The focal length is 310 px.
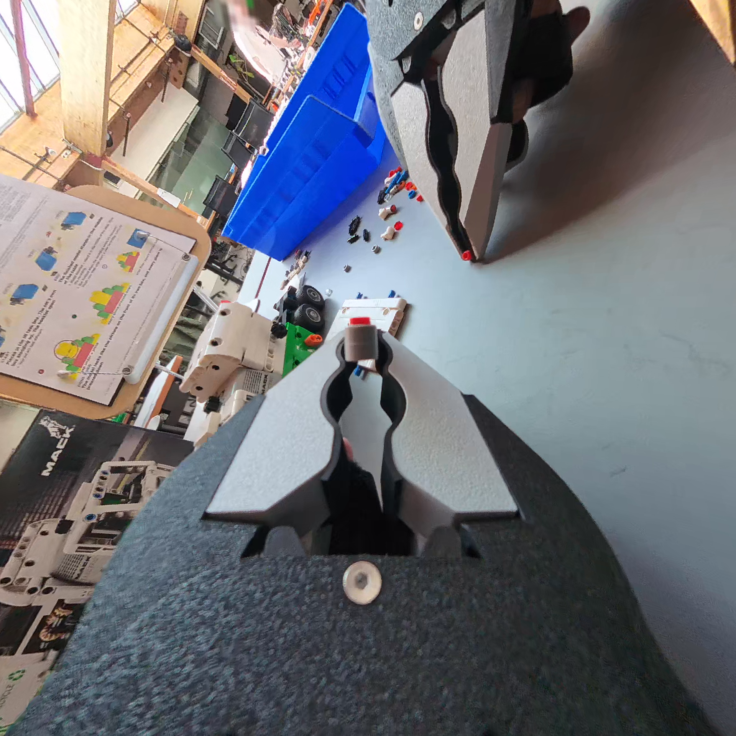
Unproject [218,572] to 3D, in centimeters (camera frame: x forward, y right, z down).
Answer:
(5.1, -2.5, 3.4)

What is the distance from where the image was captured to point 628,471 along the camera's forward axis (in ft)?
0.333

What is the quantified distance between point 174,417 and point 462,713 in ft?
6.293

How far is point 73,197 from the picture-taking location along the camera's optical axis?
0.486 m

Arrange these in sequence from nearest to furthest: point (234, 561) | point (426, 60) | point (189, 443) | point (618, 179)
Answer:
point (234, 561), point (618, 179), point (426, 60), point (189, 443)

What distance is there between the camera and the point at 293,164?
14.96 inches

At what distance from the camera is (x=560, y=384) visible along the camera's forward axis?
127 mm

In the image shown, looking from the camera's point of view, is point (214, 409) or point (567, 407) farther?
point (214, 409)

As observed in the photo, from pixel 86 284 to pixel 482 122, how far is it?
570 millimetres

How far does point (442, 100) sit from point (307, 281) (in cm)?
28.8

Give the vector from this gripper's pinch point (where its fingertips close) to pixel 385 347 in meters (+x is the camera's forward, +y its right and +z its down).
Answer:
(-0.031, 0.007, 0.006)

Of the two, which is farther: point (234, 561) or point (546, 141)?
point (546, 141)

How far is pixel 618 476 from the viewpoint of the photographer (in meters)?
0.103

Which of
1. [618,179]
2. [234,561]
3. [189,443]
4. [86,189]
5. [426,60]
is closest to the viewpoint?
[234,561]

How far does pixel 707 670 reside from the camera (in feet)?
0.251

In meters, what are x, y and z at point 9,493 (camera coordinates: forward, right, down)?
(0.314, -0.364, 0.128)

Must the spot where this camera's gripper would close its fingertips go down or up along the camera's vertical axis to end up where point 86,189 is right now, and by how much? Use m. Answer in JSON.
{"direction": "up", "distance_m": 0.271}

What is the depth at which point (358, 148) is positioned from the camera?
1.170ft

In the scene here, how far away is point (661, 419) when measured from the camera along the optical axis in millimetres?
100

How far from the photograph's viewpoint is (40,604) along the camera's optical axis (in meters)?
0.305

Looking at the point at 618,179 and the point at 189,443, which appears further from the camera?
the point at 189,443

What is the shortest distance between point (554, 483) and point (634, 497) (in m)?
0.053

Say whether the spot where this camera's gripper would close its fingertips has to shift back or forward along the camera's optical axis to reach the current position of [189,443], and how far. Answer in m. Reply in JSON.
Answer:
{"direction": "forward", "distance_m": 0.284}

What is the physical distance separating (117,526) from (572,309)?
1.607 ft

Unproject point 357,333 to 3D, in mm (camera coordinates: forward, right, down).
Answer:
(103, -4, -12)

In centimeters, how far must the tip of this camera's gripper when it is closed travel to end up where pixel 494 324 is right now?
6.8

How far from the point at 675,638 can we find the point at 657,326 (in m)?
0.094
